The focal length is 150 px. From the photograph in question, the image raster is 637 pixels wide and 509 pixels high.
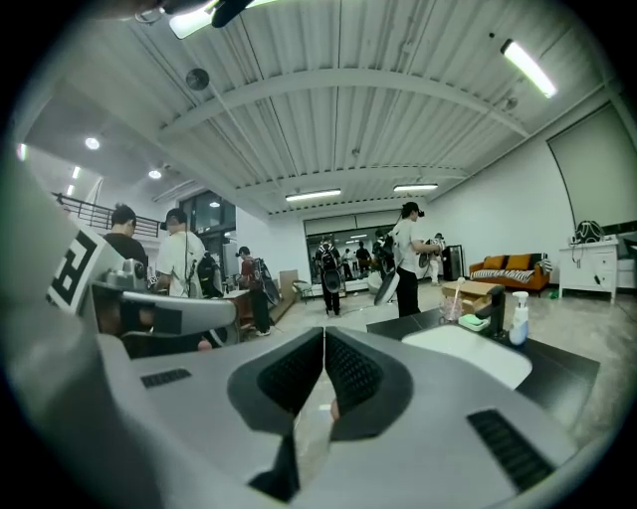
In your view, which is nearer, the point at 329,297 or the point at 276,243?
the point at 329,297

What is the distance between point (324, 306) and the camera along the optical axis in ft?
11.45

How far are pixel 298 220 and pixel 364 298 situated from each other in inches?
121.03

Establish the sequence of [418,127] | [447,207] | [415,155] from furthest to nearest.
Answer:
[447,207] > [415,155] > [418,127]

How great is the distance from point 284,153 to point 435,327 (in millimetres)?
2657

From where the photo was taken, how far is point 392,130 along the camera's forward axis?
5.648 ft

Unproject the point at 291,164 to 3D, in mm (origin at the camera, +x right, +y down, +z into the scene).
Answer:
(-571, -1542, 2357)

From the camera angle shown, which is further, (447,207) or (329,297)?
(447,207)

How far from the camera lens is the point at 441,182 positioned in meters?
3.38

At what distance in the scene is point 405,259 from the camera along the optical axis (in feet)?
4.75

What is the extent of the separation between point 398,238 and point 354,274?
3348mm

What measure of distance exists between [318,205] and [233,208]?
11.179 ft

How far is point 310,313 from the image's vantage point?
316.7 cm

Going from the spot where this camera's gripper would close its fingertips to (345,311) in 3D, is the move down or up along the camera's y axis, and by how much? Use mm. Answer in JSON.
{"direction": "down", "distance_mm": 1164}

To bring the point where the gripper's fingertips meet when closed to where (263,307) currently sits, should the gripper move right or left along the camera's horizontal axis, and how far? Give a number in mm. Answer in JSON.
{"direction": "left", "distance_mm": 999}

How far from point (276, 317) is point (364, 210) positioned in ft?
12.99

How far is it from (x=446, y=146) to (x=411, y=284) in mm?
2661

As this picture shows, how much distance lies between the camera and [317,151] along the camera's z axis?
211.3 centimetres

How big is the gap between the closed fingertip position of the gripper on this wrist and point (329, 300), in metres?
2.95

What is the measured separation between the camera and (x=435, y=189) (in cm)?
384.8

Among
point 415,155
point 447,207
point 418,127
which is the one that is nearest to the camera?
point 418,127

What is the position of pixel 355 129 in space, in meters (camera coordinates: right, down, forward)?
(0.440, -1.719, 1.720)

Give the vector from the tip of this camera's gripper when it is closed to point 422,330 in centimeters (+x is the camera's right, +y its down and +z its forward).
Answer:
(44.2, 29.0, 44.6)

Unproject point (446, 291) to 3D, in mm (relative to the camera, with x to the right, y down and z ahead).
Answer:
(1818, 575, 1840)

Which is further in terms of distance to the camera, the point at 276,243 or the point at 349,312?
the point at 276,243

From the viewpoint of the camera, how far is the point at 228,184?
2.50 m

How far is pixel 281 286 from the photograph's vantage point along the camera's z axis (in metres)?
4.39
